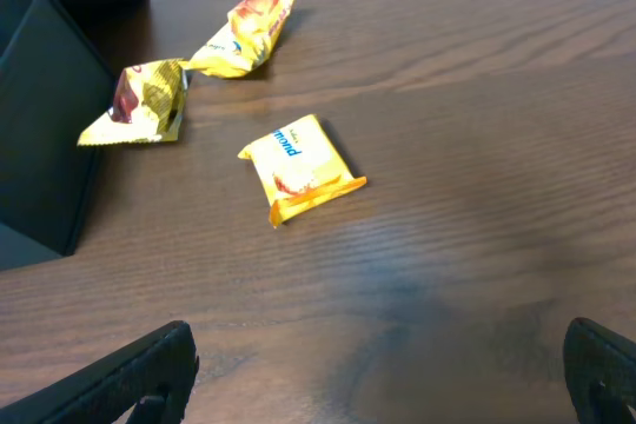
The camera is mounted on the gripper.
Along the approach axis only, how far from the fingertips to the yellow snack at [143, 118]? About 19.0 cm.
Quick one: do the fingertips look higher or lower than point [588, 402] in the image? The fingertips are higher in the image.
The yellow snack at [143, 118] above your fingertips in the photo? Yes.
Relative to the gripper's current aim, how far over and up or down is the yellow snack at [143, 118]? Translate 15.9 cm to the left and 2.1 cm up.
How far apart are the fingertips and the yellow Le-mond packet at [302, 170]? 15.3 cm from the fingertips.
